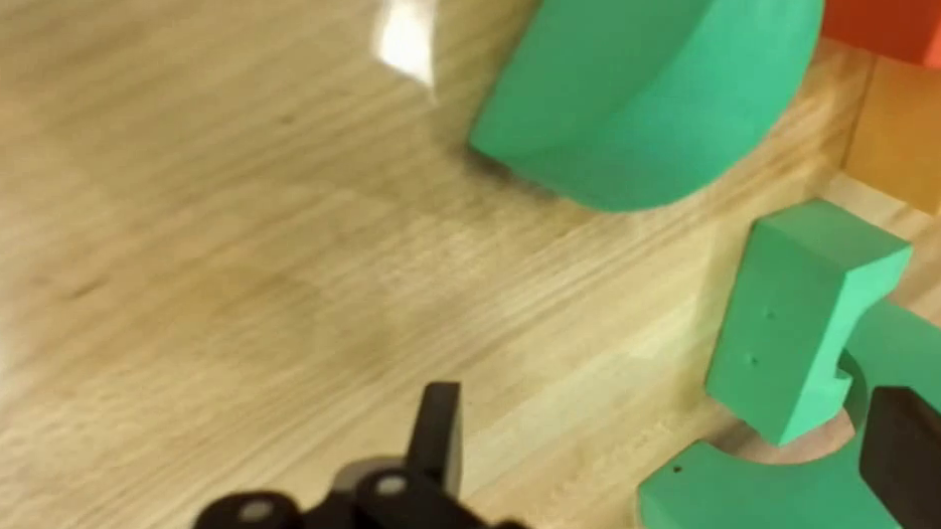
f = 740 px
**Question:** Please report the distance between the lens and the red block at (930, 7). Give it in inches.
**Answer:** 7.0in

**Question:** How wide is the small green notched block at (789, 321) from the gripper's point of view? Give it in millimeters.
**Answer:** 41mm

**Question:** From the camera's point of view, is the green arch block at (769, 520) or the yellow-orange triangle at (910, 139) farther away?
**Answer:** The green arch block

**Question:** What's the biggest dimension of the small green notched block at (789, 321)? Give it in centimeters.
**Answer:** 8.3cm

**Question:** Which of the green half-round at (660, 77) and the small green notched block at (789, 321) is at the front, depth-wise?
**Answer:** The green half-round

